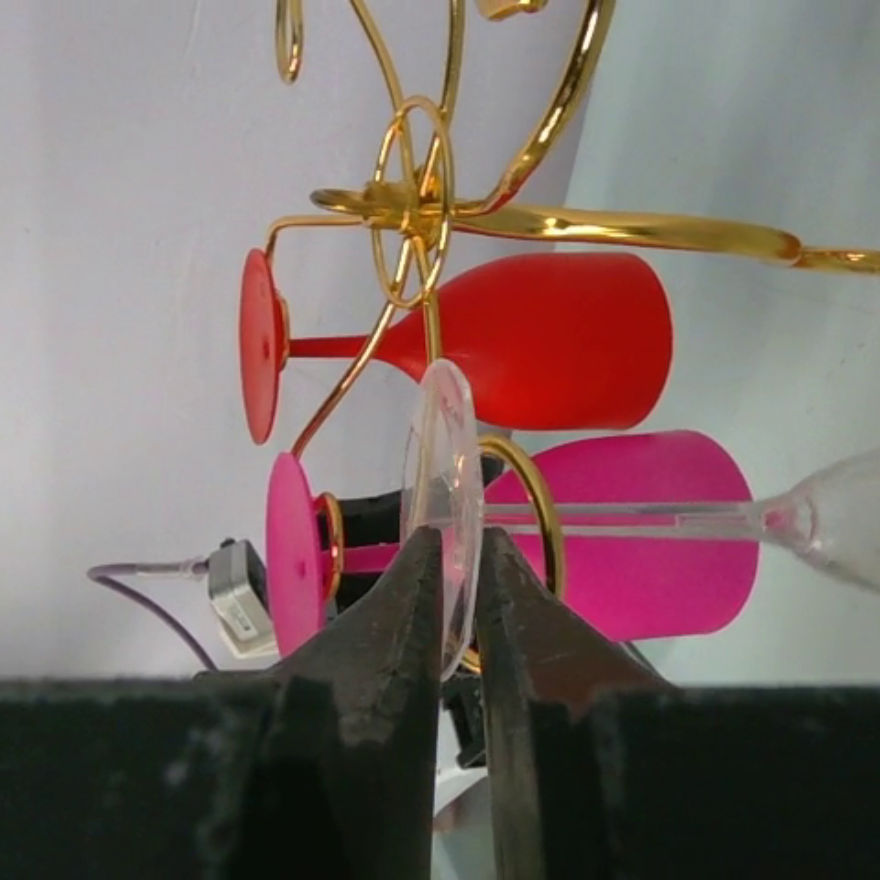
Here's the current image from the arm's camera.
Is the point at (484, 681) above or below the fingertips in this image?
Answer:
In the image, the point at (484, 681) is below the fingertips.
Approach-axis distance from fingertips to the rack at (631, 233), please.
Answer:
Estimated 109 mm.
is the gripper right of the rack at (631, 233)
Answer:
nope
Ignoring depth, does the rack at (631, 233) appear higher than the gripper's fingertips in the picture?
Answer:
Yep.
